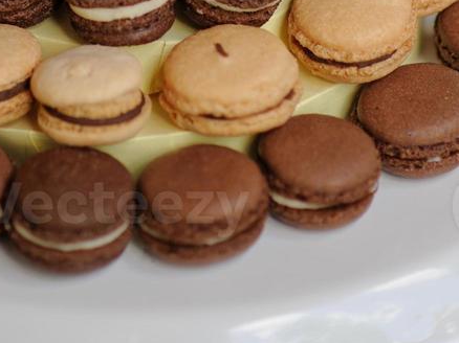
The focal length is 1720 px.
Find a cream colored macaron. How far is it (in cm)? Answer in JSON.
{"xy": [90, 96], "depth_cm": 52.0}
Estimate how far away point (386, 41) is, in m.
0.551
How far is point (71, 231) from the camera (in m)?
0.510
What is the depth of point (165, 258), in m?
0.521
